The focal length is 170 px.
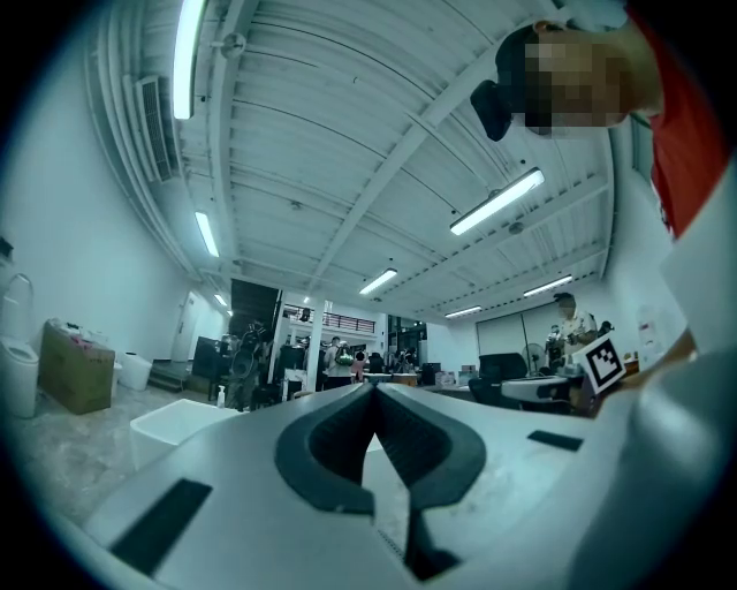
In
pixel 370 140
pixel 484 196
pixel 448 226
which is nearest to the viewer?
pixel 370 140

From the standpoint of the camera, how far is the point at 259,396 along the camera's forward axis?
2.840 m

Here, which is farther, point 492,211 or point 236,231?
point 236,231

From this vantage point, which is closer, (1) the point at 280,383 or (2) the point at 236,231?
(2) the point at 236,231

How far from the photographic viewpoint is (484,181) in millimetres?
1511

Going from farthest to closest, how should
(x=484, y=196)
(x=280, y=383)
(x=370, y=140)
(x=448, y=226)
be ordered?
(x=280, y=383)
(x=448, y=226)
(x=484, y=196)
(x=370, y=140)

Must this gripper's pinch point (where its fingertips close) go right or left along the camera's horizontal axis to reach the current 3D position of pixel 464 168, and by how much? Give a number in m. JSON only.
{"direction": "right", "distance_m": 1.007}

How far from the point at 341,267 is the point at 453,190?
2505mm

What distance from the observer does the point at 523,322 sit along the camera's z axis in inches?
177.50

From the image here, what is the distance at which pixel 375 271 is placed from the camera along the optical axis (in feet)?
11.942

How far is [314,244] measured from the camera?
2890 millimetres

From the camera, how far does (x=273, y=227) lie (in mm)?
2462

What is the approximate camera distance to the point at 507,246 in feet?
8.167

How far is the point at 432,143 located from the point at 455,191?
673 mm

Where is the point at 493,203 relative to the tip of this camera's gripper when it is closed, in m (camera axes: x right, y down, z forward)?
(1.278, -1.021, 1.349)

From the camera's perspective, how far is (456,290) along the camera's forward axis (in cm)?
426.5

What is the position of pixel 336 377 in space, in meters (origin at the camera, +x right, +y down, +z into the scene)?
(-0.699, 1.721, 3.434)

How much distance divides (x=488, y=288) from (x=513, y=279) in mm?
673

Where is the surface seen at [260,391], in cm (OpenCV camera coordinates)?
(-219.7, 192.2, 290.5)

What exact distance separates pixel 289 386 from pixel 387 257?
3114mm

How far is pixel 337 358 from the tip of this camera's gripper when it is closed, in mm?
3682

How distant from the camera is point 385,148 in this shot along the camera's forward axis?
1.394 m

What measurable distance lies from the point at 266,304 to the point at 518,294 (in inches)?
286.48

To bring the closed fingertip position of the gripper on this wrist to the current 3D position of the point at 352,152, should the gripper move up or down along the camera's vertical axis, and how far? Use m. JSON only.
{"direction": "up", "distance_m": 1.497}

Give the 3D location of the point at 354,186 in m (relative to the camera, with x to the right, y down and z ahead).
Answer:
(-0.185, -1.286, 1.827)

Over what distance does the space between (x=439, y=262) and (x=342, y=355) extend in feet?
8.895

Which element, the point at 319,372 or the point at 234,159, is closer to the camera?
the point at 234,159
